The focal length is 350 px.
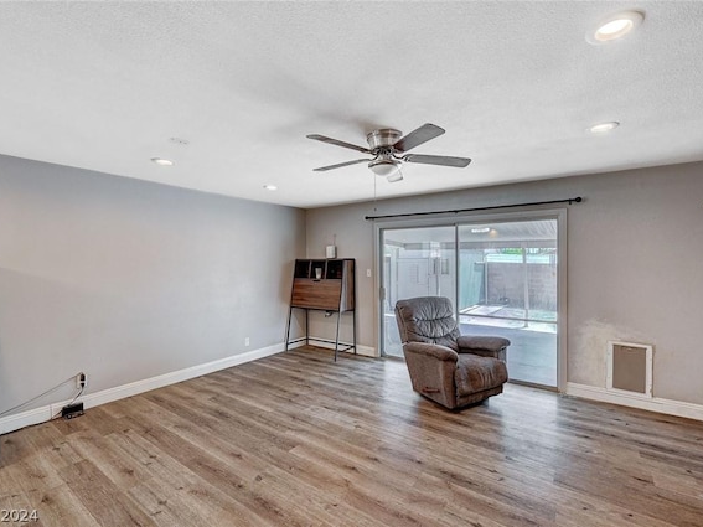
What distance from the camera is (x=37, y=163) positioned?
10.8ft

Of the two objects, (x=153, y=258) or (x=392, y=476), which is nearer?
(x=392, y=476)

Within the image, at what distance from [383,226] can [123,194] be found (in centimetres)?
334

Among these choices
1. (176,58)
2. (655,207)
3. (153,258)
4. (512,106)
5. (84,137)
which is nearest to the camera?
(176,58)

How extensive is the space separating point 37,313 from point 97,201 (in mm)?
1209

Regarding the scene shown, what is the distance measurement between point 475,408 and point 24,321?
14.2 ft

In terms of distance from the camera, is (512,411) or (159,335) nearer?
(512,411)

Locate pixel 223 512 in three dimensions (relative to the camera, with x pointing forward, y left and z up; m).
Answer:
(2.10, 0.77, -1.50)

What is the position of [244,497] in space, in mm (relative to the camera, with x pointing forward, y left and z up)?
(2230, 679, -1500)

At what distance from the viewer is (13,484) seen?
2398 millimetres

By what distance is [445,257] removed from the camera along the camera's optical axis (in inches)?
188

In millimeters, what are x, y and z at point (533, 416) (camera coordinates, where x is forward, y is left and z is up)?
(3282, -1753, -1462)

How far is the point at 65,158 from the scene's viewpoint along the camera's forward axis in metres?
3.18

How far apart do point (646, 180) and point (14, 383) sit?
6253mm

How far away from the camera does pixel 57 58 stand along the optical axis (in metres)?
1.61

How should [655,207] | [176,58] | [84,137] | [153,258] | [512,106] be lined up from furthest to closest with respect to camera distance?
[153,258], [655,207], [84,137], [512,106], [176,58]

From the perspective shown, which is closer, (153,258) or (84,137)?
(84,137)

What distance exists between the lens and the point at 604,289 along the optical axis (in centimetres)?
361

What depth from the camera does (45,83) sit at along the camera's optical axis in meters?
1.83

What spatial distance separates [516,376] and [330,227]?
3538 millimetres

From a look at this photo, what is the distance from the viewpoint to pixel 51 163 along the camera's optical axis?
3353mm

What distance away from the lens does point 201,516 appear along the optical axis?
6.81 ft

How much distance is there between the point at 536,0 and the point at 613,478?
2890mm
